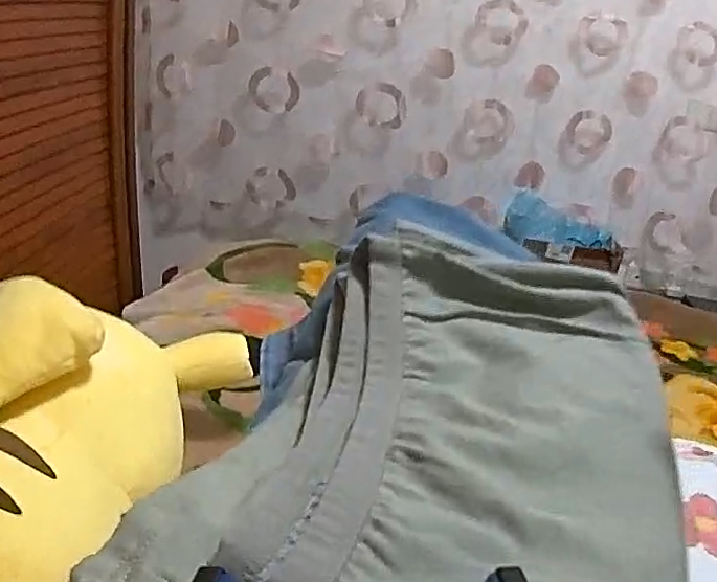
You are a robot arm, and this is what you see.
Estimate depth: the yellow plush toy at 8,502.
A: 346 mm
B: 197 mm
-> A
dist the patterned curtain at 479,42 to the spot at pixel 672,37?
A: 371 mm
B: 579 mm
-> B
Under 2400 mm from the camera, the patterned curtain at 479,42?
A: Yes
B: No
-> A
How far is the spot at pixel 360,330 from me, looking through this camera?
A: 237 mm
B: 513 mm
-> A
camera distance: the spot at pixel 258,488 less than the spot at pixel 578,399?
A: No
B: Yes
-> B
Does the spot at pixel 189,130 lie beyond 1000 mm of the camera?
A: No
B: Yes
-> B
